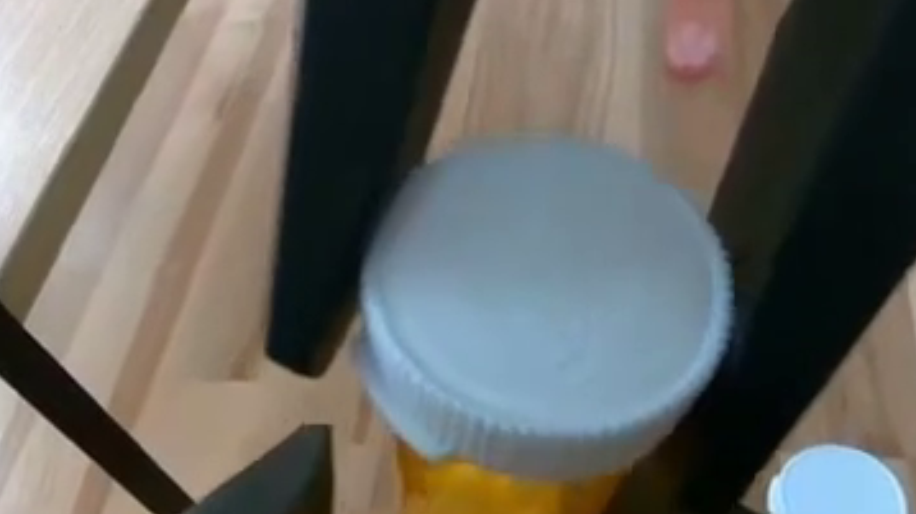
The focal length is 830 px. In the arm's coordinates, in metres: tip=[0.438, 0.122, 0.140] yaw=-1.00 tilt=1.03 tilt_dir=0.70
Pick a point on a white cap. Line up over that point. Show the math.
White cap: pixel (548, 282)
Going straight down, the gripper lands at: (468, 468)
Error right in the picture ≈ 0.014 m
Error up in the picture ≈ -0.012 m, after correcting for the viewing angle (in raw pixels, the point is above the landing spot)
Picture right, in the arm's axes = (cos(yaw), sin(yaw)) = (cos(-1.00), sin(-1.00)) = (0.540, -0.841)
Picture up, in the arm's axes = (-sin(yaw), cos(yaw)) = (0.841, 0.540)
Move = error right × picture right + error up × picture up = 0.014 × (0.540, -0.841) + (-0.012) × (0.841, 0.540) = (-0.003, -0.018) m
New position = tip + move = (0.438, 0.122) + (-0.003, -0.018) = (0.435, 0.104) m
Distance to move = √((-0.003)² + (-0.018)²) = 0.018 m
Already lined up (within 0.02 m)? 0.018 < 0.02, so yes
